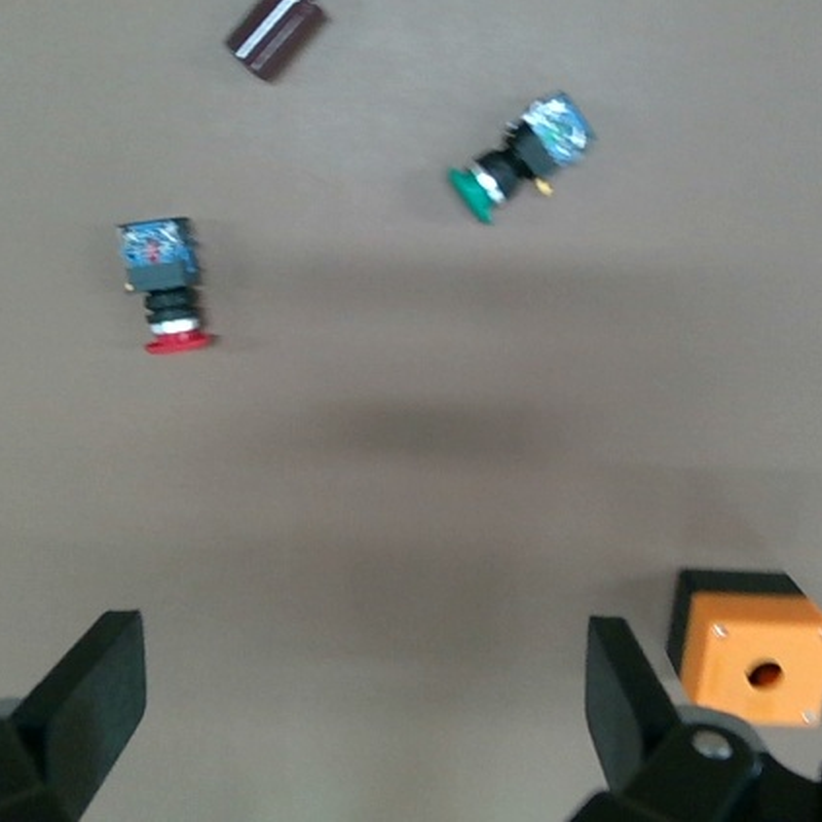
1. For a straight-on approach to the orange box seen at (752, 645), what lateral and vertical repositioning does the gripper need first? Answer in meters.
Right: 0.215 m, down: 0.149 m.
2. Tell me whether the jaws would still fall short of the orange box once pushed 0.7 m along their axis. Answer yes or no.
No.
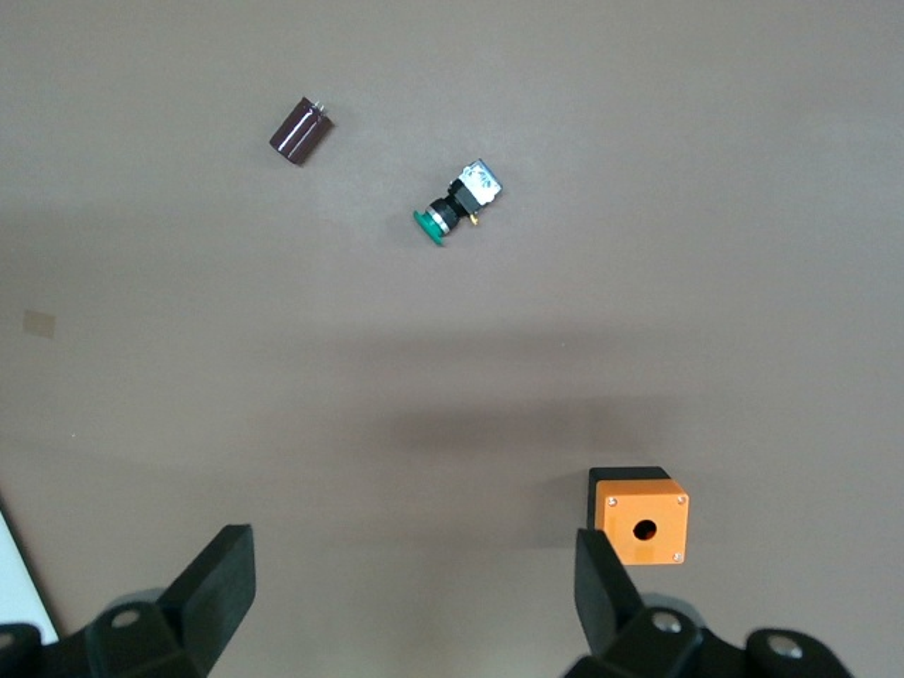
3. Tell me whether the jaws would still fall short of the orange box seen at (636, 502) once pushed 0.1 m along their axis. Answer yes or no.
Yes.
